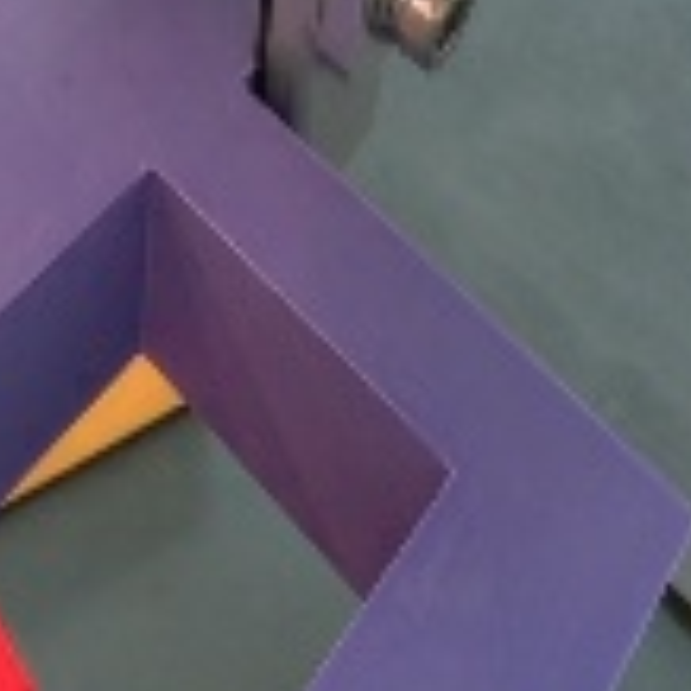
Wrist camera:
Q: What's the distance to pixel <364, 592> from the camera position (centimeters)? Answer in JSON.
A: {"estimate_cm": 13.0}
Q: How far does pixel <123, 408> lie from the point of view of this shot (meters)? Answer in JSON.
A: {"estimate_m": 0.330}
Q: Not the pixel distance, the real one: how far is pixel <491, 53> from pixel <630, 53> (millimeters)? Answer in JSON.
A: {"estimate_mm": 52}
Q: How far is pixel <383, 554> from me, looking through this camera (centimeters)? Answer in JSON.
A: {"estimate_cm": 12.3}
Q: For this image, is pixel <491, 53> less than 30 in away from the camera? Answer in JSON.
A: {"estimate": true}
